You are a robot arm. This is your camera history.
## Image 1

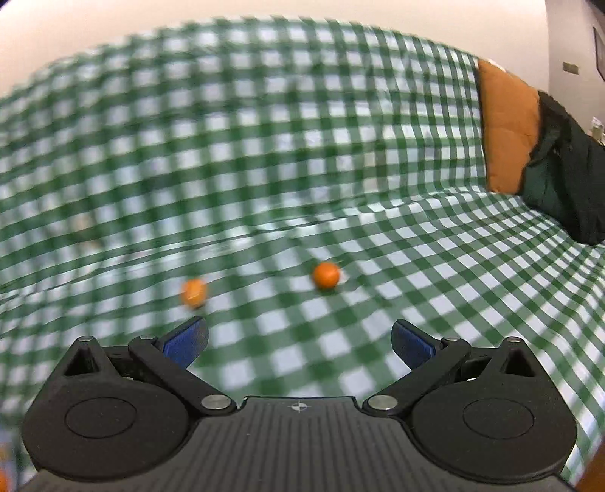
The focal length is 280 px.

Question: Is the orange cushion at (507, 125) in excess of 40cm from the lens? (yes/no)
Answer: Yes.

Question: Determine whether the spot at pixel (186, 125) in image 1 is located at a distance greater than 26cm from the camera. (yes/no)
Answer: Yes.

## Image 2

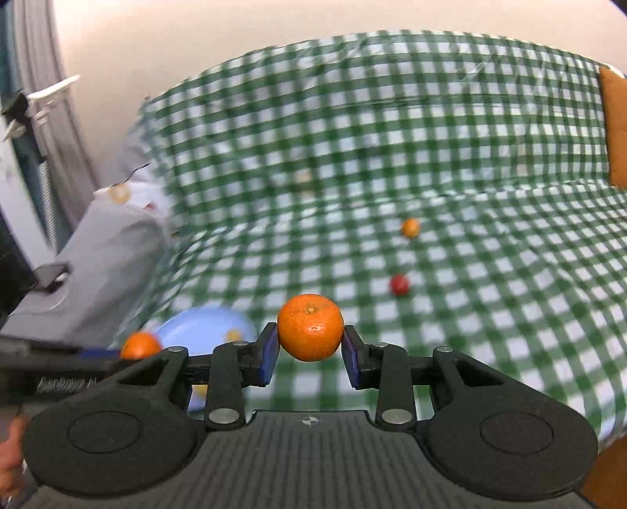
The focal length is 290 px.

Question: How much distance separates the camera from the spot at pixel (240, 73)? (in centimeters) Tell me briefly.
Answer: Its depth is about 61.5cm.

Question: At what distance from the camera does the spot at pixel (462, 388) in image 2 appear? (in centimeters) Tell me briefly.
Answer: Close to 6.4cm.

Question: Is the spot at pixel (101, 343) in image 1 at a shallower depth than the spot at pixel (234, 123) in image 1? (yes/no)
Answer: Yes.

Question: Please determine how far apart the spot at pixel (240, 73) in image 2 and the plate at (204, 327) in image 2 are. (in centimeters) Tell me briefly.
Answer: Close to 60.7cm.

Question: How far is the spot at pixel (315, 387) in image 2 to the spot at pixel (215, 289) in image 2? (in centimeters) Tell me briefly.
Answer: About 29.5cm apart.

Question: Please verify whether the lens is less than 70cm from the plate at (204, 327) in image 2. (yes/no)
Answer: Yes.

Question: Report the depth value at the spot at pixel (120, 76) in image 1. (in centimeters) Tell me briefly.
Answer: It's about 36.5cm away.

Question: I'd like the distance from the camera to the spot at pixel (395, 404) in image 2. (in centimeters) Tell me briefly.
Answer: 6.2cm from the camera.

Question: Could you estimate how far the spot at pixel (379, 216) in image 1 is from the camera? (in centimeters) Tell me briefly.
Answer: Maybe 53.9cm.

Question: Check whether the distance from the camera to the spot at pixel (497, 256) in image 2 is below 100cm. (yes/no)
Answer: Yes.

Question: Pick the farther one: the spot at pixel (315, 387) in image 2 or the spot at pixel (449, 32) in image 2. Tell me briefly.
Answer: Probably the spot at pixel (449, 32) in image 2.

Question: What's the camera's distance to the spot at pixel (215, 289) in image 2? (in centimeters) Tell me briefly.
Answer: 55.2cm from the camera.

